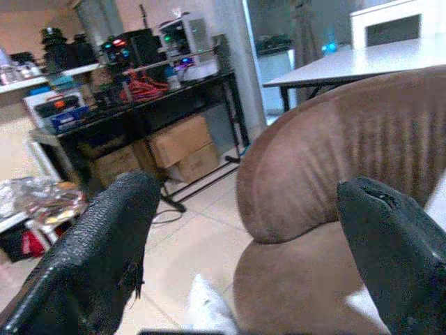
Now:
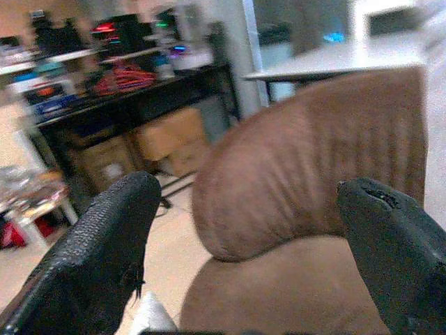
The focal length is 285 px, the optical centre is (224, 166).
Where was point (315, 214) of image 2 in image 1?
hidden
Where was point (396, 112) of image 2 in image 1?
[415, 105]
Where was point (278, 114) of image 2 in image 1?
[311, 110]
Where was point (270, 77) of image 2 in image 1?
[288, 83]
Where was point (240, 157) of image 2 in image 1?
[280, 150]
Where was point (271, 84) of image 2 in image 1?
[287, 89]
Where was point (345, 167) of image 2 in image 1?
[373, 157]
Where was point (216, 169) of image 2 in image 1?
[259, 161]
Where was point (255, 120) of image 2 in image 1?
[290, 117]
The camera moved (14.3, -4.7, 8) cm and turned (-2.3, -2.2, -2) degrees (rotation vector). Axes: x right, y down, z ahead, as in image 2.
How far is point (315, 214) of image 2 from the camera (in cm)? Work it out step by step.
Match in image 1: hidden, so can't triangulate
Estimated depth ≈ 69.6 cm
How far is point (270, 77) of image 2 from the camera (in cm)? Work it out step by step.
Match in image 1: (288, 83)
Lens distortion: small
Corrected for the turn = (288, 83) rotated by (2.3, 2.2, 2) degrees = (304, 72)
Parallax in x = 304 - 270 = 34 px
Pixels from centre = 304 - 224 = 80 px
Depth = (focal length × move right - pixels from centre × move ahead) / parallax = (285 × 14.3 - 80 × 8) / 34 = (4075.5 - 640) / 34 = 3435.5 / 34 = 101.0 cm
